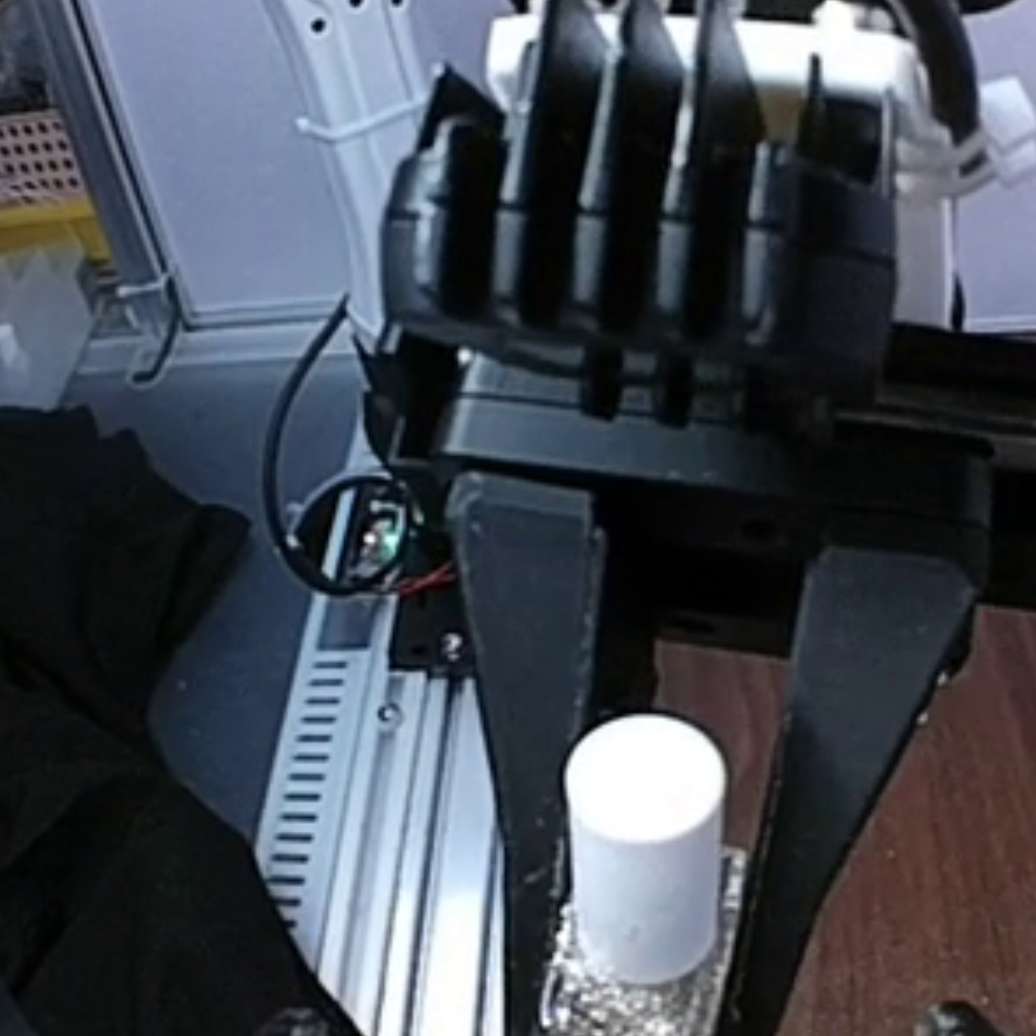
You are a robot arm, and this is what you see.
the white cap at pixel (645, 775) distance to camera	113 mm
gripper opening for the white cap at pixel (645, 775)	14 mm
